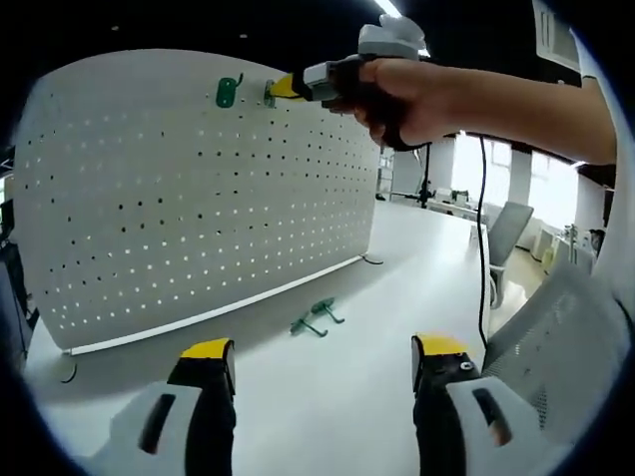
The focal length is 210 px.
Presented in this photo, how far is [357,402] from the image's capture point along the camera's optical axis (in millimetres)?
167

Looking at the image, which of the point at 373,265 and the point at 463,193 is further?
the point at 463,193

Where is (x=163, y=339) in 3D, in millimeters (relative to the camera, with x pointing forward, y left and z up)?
(208, 214, -139)

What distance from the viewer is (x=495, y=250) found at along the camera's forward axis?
0.831m

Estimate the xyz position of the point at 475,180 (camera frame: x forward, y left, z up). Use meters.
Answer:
(3.936, -3.836, 1.433)

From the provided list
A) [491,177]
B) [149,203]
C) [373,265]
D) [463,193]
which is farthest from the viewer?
[491,177]

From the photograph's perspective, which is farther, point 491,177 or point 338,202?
point 491,177

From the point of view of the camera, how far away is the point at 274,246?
339mm

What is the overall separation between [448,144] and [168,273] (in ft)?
19.273

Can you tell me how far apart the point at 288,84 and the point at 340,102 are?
0.068 m

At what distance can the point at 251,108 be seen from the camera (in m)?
0.239

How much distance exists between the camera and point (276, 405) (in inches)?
6.28

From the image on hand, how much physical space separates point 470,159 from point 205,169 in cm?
571.3

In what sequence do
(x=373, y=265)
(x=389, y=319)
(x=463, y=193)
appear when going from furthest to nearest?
1. (x=463, y=193)
2. (x=373, y=265)
3. (x=389, y=319)

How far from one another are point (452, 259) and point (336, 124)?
539 millimetres

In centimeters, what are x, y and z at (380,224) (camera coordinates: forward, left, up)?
(98.5, -30.5, 6.8)

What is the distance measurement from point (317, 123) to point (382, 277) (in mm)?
347

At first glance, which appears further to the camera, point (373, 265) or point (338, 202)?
point (373, 265)

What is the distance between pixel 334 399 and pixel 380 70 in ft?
1.060

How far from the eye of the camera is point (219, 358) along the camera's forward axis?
78 mm

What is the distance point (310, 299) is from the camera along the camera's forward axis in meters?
0.356

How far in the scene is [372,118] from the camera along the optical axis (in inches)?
7.71

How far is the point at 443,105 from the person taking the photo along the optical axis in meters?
0.121
